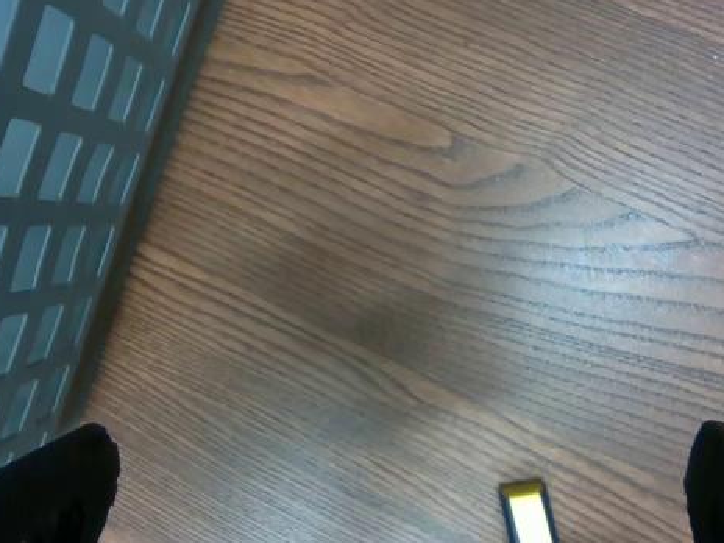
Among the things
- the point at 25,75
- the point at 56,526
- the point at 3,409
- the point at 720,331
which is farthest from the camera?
the point at 720,331

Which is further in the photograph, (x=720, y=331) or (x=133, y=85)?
(x=720, y=331)

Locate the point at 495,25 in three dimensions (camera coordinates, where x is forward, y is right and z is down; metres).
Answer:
(0.256, 0.068, -0.125)

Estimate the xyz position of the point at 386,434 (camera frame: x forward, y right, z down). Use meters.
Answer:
(0.274, 0.013, 0.088)

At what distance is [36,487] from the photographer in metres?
0.07

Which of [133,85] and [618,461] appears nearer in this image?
[133,85]

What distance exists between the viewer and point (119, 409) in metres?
0.30

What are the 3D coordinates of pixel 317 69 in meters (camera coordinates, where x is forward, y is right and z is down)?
(0.271, -0.023, -0.107)

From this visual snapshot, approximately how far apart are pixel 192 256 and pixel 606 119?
9.07 inches

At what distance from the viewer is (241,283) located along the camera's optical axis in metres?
0.28

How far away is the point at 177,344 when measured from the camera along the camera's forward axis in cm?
29.1

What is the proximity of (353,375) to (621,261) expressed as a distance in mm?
151

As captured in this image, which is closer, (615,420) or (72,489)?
(72,489)

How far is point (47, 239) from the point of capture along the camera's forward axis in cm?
19.8

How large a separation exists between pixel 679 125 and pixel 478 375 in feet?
0.53

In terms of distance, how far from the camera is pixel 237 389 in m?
0.29

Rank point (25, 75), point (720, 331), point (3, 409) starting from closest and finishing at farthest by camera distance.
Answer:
point (25, 75), point (3, 409), point (720, 331)

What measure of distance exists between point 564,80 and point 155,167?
218 millimetres

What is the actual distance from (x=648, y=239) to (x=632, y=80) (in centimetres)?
8.0

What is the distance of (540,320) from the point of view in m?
0.26

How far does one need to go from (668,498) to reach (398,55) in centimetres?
26.8

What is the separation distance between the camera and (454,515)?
0.884 feet

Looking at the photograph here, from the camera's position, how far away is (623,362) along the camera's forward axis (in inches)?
9.93
